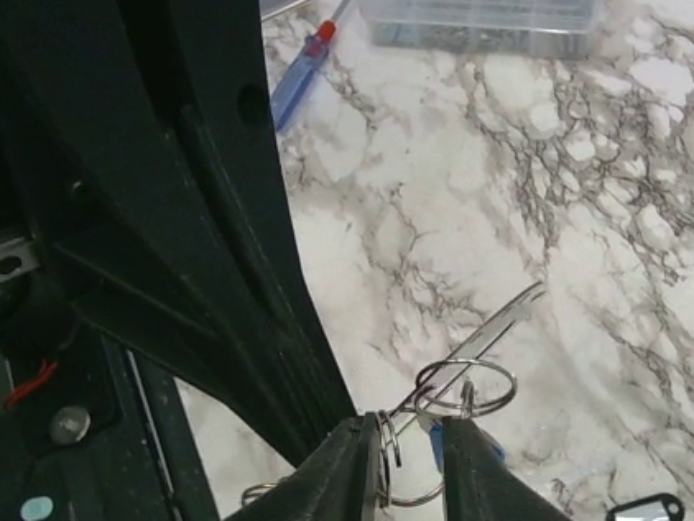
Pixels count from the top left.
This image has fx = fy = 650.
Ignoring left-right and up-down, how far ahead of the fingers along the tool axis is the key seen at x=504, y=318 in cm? 23.2
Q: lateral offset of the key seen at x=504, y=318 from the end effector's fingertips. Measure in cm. right 5.4
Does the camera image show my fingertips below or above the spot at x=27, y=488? above
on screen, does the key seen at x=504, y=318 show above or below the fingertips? above
